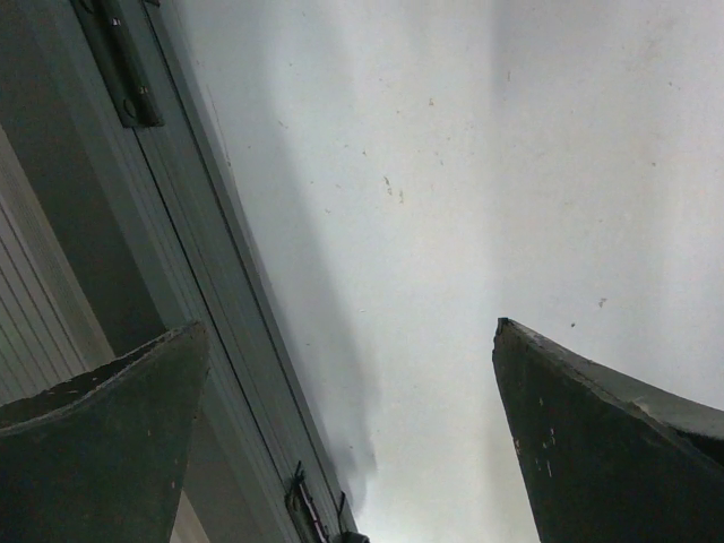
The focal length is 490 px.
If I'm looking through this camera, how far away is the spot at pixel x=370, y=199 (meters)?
Around 0.211 meters.
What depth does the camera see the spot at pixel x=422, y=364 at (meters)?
Around 0.235 meters.
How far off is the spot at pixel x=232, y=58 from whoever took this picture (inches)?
Around 7.8 inches.
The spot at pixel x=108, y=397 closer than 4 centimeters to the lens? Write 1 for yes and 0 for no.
0
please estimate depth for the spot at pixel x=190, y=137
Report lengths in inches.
Around 7.6 inches.
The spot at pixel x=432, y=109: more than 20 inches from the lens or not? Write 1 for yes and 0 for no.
0
